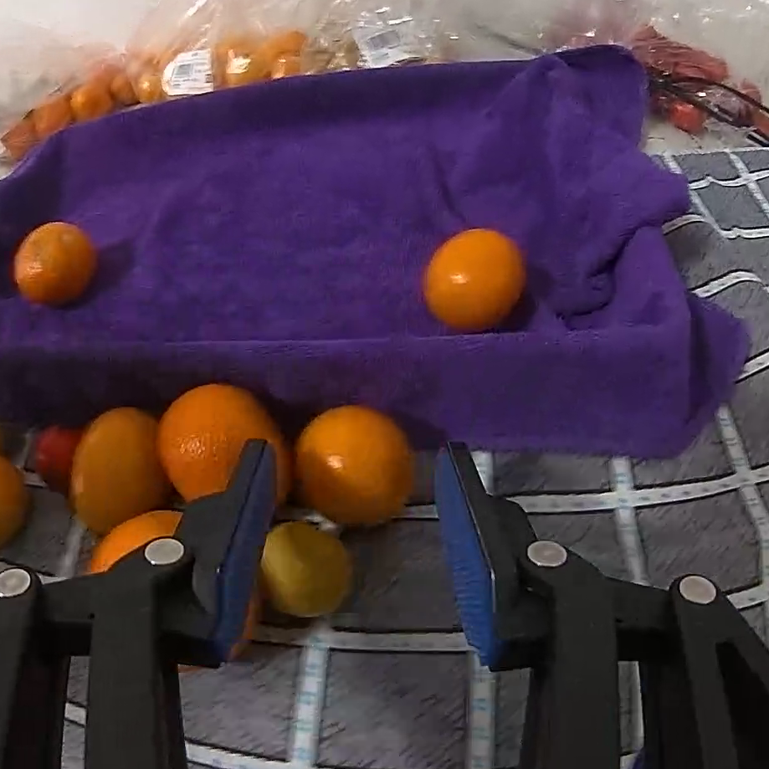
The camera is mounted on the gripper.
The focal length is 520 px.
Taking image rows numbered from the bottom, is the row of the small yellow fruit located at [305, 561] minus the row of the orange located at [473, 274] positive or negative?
negative

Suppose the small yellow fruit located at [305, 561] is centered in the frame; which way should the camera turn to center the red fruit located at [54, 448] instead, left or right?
left

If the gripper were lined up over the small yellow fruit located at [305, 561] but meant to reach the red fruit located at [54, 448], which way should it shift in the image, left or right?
left

